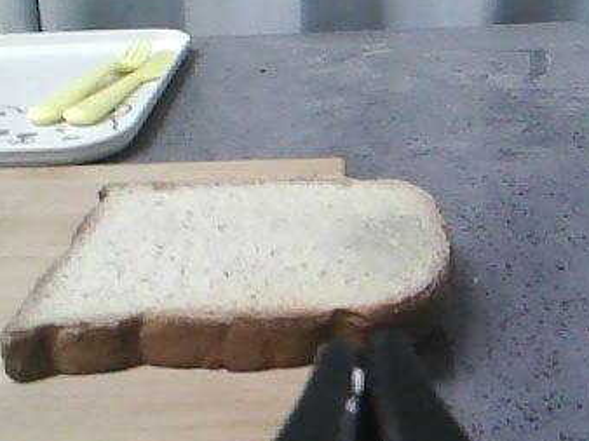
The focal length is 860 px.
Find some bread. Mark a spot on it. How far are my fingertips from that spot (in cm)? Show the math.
Where the fingertips would meet: at (376, 403), depth ≈ 11.7 cm
Bread: at (234, 276), depth ≈ 28.5 cm
Ahead = object depth - fingertip depth = 28.5 - 11.7 = 16.8 cm
Right of the fingertips ≈ -4.3 cm
Down from the fingertips ≈ 0.4 cm
Distance = √(ahead² + right² + down²) = √(16.8² + (-4.3)² + 0.4²) = 17.3 cm
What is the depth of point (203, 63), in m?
0.66
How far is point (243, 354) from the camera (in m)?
0.26
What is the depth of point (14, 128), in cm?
52.4
